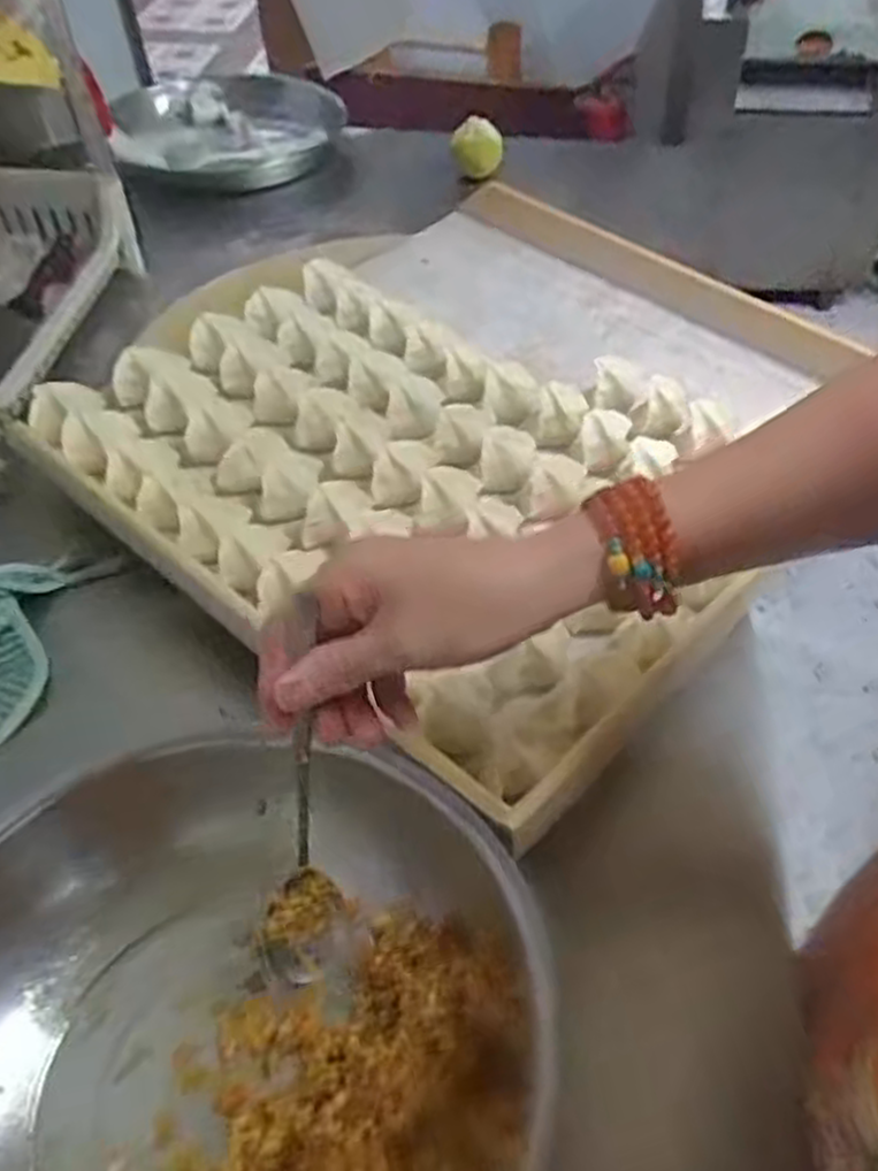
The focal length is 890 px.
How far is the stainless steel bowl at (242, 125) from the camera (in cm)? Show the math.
Edge pixels: (113, 118), (347, 118)
Physical span ≈ 28.3 cm
Span in the image = 347 - 113 = 234 px
Distance = focal length × physical span / span in the image = 890 × 28.3 / 234 = 107.6 cm
